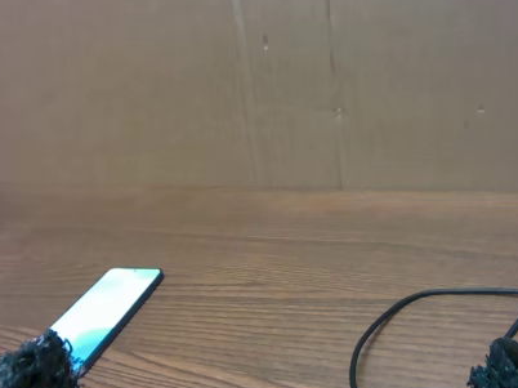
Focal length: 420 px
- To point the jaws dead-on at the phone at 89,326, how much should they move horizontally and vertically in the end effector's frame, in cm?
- Left 19.4 centimetres; down 20.9 centimetres.
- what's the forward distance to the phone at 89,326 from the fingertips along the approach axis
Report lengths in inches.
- 9.8 inches.
